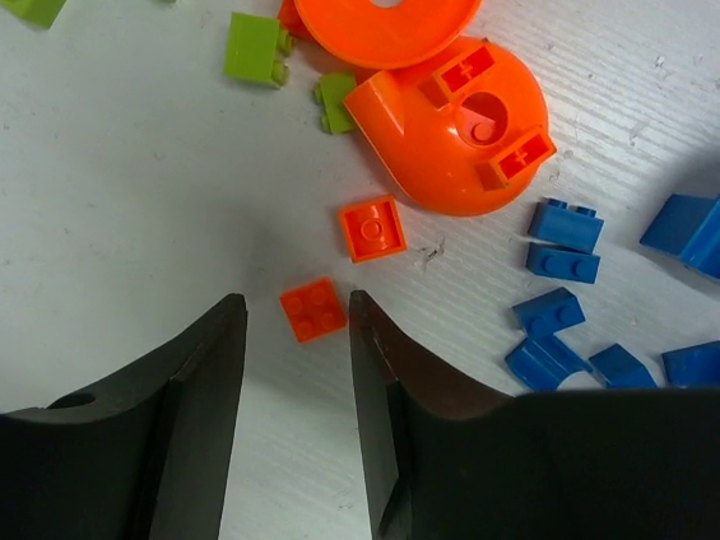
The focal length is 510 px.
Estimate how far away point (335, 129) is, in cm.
13.9
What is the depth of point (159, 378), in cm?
8.4
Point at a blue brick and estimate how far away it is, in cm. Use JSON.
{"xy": [562, 227], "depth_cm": 13.4}
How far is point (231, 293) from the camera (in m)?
0.143
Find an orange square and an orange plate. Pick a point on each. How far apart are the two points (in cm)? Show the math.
Orange square: pixel (314, 310), depth ≈ 15.2 cm
Orange plate: pixel (370, 36), depth ≈ 12.7 cm
Difference across the image ≈ 7.4 cm
Depth difference = 15.2 - 12.7 = 2.5 cm
Distance = √(difference across the image² + depth difference²) = √(7.4² + 2.5²) = 7.8 cm
